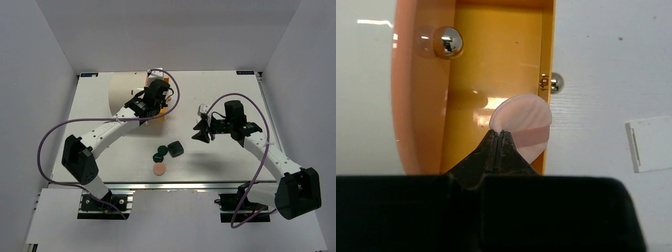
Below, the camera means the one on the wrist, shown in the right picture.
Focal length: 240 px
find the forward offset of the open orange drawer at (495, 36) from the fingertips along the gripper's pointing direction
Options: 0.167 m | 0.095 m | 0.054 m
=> 0.167 m
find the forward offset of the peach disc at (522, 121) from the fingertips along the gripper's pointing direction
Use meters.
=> 0.009 m
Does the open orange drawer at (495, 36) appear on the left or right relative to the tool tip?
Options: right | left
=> left
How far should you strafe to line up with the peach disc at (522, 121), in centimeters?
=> 1.4 cm right
